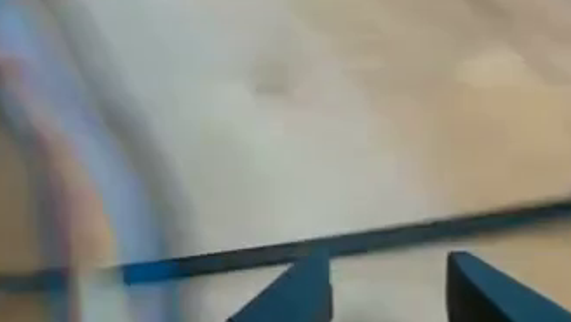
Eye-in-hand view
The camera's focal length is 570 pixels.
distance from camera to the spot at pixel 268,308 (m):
0.076
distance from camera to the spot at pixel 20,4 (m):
0.216
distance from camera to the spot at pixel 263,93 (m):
0.164
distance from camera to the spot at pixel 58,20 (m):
0.206
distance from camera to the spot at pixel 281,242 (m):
0.136
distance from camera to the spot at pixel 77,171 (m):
0.164
